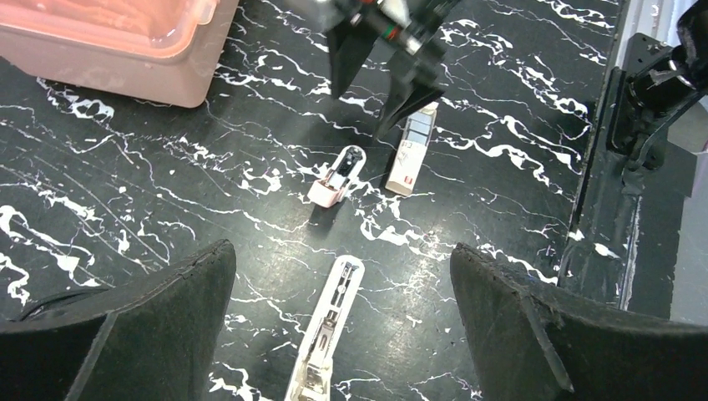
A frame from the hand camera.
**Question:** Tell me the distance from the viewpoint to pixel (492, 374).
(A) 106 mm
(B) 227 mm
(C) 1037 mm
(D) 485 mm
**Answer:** (A)

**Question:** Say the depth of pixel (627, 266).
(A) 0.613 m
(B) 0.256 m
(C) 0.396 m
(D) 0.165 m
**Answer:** (C)

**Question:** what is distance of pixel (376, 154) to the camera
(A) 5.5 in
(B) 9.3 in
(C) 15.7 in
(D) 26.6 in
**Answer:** (C)

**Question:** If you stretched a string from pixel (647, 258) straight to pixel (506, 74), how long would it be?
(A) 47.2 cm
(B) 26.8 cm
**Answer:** (B)

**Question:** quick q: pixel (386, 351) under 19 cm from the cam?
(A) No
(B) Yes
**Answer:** (A)

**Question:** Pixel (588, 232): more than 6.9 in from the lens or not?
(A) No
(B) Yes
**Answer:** (B)

